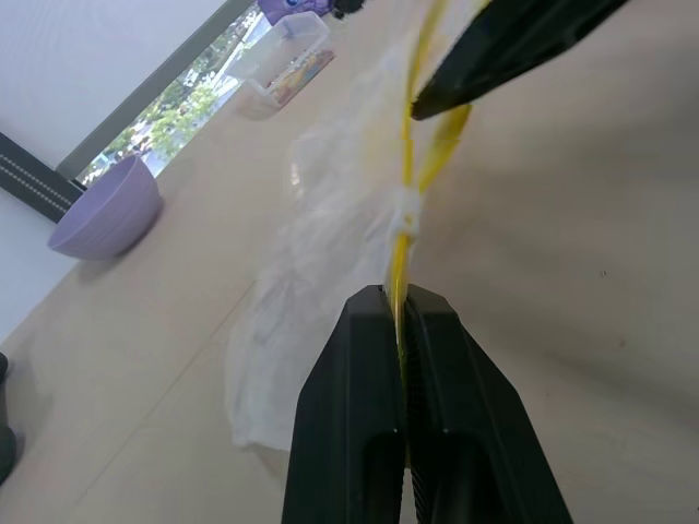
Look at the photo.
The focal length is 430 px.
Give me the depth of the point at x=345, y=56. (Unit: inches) 16.5in
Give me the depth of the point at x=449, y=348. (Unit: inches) 2.7in
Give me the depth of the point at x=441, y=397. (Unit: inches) 2.4in
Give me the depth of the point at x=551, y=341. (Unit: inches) 5.2in
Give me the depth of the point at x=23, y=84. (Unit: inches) 25.1in
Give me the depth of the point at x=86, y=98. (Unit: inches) 26.9in
